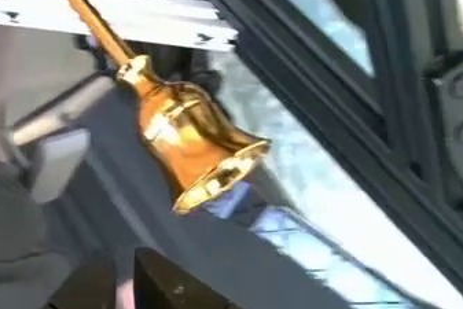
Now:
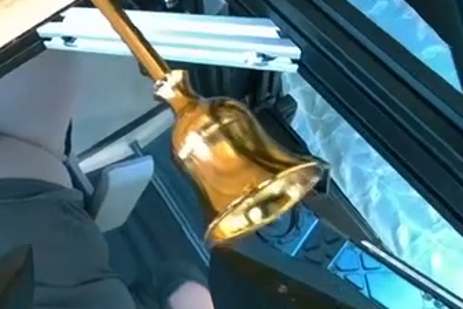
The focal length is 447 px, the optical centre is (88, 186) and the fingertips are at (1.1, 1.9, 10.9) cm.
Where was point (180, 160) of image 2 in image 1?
[147, 141]
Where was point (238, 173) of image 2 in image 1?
[203, 155]
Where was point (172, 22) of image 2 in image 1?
[118, 2]
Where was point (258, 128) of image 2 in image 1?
[217, 111]
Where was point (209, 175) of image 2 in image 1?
[176, 156]
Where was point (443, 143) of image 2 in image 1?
[354, 117]
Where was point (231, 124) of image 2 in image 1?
[193, 107]
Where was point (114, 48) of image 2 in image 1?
[56, 24]
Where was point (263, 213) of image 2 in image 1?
[219, 186]
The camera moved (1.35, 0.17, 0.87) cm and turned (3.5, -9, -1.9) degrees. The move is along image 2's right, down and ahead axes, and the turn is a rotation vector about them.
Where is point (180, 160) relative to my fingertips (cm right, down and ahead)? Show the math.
In image 1: (147, 141)
Lens distortion: small
Without the rotation = (147, 141) rotated by (-3.5, 9, 1.9) degrees = (221, 171)
Disparity in x = 221 − 180 = 41 px
Pixels from centre = 221 − 88 = 133 px
Depth = (focal length × move right − pixels from centre × move ahead) / disparity = (447 × 1.35 − 133 × 0.87) / 41 = (603.45 − 115.71) / 41 = 487.74 / 41 = 11.9 cm
Right of the camera = (x − centre x) × depth / focal length = (180 − 88) × 11.9 / 447 = 2.4 cm
Down from the camera = (y − centre y) × depth / focal length = (160 − 186) × 11.9 / 447 = -0.7 cm
From the fingertips = (right, down, depth) − fingertips = (2.4, -0.7, 11.9) − (1.1, 1.9, 10.9) = (1.3, -2.6, 1.0) cm
Between the fingers? no
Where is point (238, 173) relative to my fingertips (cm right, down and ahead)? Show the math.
In image 1: (203, 155)
Lens distortion: small
Without the rotation = (203, 155) rotated by (-3.5, 9, 1.9) degrees = (282, 187)
Disparity in x = 282 − 238 = 44 px
Pixels from centre = 282 − 88 = 194 px
Depth = (focal length × move right − pixels from centre × move ahead) / disparity = (447 × 1.35 − 194 × 0.87) / 44 = (603.45 − 168.78) / 44 = 434.67 / 44 = 9.9 cm
Right of the camera = (x − centre x) × depth / focal length = (238 − 88) × 9.9 / 447 = 3.3 cm
Down from the camera = (y − centre y) × depth / focal length = (173 − 186) × 9.9 / 447 = -0.3 cm
From the fingertips = (right, down, depth) − fingertips = (3.3, -0.3, 9.9) − (1.1, 1.9, 10.9) = (2.2, -2.2, -1.0) cm
Between the fingers? no
